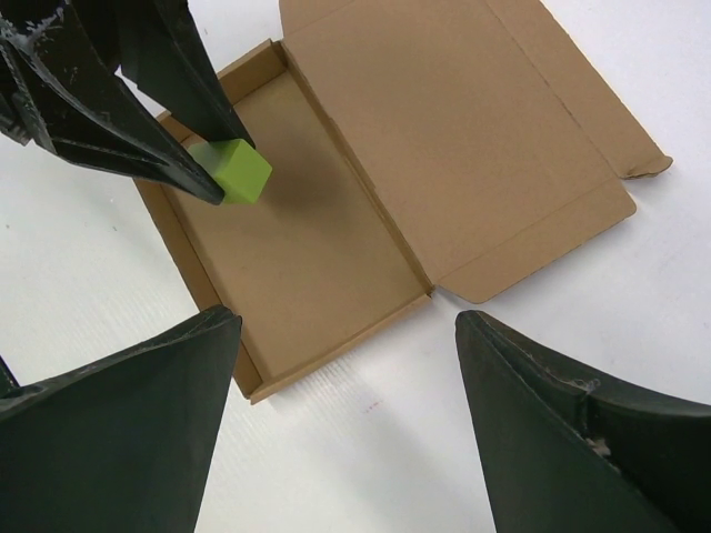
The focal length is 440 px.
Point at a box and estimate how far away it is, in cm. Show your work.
Pixel: (448, 147)
Edge pixels: (174, 258), (578, 49)
Size in the image = sqrt((578 - 174)^2 + (258 - 49)^2) = 455 px
Actual size: about 30.1 cm
Distance from the camera = focal length * actual size / size in the image = 440 * 30.1 / 455 = 29.1 cm
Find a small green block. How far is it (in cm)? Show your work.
Pixel: (236, 166)
Edge pixels: (218, 143), (257, 198)
Size in the image = sqrt((257 - 218)^2 + (198 - 143)^2) = 67 px
Actual size: about 3.6 cm
Distance from the camera = focal length * actual size / size in the image = 440 * 3.6 / 67 = 23.6 cm
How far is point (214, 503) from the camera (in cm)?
30.4
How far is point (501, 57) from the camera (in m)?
0.284
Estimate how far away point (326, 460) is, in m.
0.291
